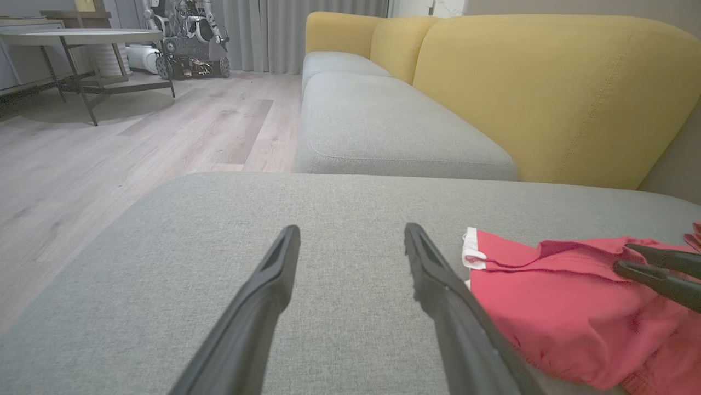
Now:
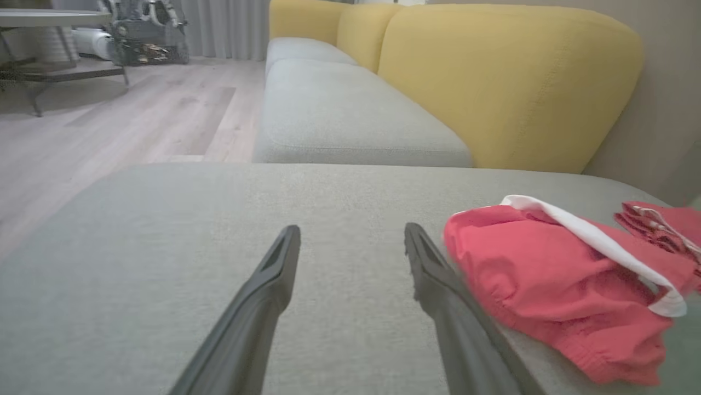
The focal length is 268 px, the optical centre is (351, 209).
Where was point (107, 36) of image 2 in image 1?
[156, 52]
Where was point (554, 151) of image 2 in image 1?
[608, 165]
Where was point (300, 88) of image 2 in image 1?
[340, 100]
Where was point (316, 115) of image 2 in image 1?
[358, 126]
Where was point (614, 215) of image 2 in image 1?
[684, 236]
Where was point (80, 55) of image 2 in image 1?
[131, 69]
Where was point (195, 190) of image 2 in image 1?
[251, 198]
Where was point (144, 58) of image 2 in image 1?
[189, 72]
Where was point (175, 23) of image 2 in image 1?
[218, 39]
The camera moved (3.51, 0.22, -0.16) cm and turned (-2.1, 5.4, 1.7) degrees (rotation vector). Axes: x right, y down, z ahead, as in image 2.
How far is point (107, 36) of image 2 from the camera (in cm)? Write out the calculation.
Same point in image 1: (156, 52)
Lens distortion: too large to triangulate
Depth by eye ~ 225.5 cm
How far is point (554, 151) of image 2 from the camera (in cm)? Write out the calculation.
Same point in image 1: (608, 165)
Lens distortion: too large to triangulate
Depth by eye ~ 67.3 cm
